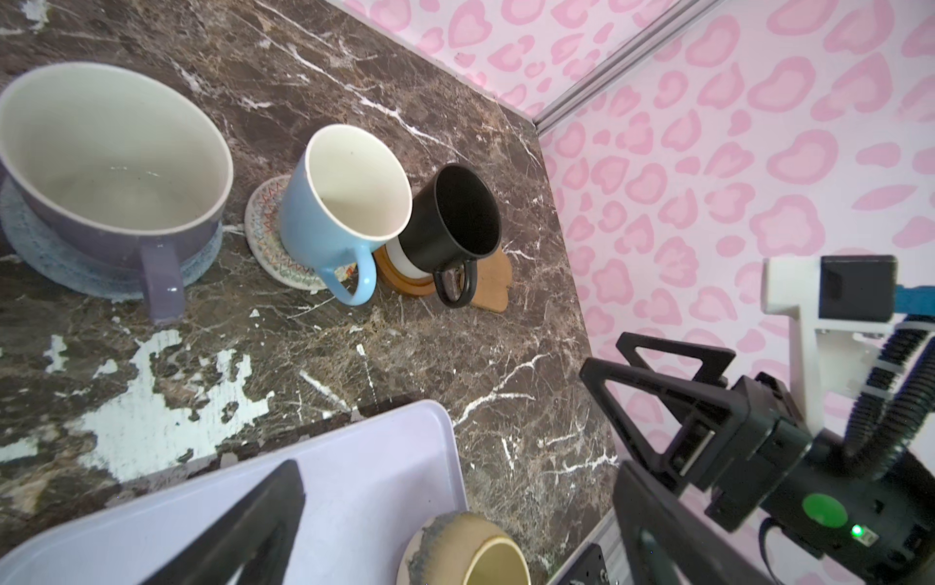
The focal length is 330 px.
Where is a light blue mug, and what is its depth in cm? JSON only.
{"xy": [352, 181], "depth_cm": 28.5}
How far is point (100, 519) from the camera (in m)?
0.182
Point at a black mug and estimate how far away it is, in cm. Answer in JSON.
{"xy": [449, 236], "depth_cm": 28.6}
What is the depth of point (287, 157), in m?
0.320
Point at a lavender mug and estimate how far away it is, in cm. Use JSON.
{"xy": [115, 157], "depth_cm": 21.0}
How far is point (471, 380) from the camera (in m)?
0.405
